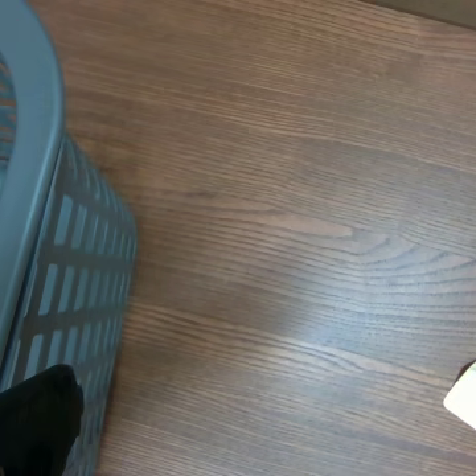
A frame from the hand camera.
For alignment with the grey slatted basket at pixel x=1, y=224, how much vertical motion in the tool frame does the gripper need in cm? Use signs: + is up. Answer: 0.9
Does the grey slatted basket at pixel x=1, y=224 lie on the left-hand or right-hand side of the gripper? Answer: left
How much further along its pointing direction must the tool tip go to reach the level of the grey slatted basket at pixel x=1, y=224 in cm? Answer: 7.0
